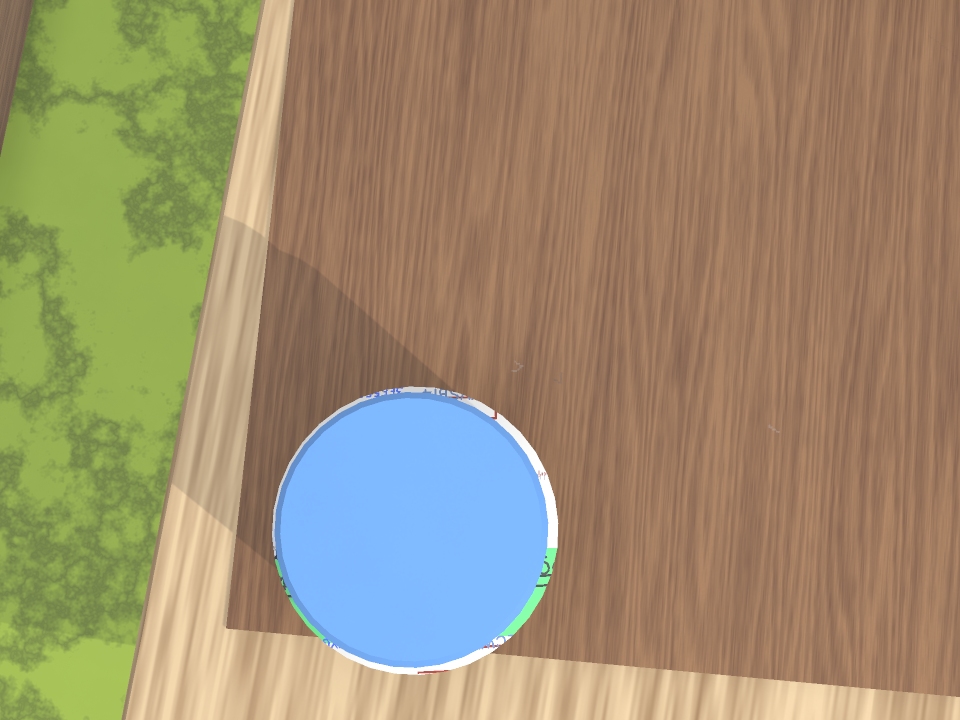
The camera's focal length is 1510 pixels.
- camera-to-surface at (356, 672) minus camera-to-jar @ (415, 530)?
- 9.2 cm
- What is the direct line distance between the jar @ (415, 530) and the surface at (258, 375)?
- 12.8 cm
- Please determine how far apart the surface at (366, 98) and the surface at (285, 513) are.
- 18.3 cm
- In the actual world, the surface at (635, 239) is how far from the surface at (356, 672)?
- 18.5 cm
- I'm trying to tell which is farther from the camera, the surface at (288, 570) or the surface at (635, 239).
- The surface at (635, 239)
